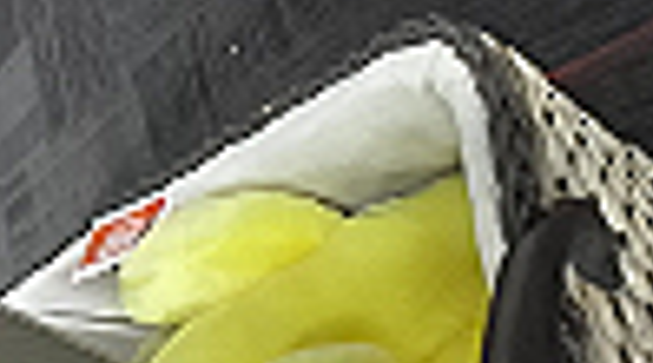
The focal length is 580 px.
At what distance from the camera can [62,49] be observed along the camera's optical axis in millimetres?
1298

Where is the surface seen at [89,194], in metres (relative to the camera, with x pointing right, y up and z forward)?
(-0.476, -0.027, 1.222)

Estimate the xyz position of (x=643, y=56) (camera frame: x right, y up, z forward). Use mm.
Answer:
(307, 122, 529)

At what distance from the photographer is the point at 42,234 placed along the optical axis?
4.426 feet

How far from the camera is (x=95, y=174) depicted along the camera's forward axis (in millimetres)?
1202

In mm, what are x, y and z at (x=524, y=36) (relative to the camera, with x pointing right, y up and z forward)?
(216, 158, 608)

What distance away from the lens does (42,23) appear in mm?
1358

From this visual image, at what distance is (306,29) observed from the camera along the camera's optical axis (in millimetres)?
824

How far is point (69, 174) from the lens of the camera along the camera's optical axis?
127.3 cm

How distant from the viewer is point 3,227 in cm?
149.3

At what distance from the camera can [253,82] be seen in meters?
0.894

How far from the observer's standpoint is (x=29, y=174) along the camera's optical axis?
1400 millimetres
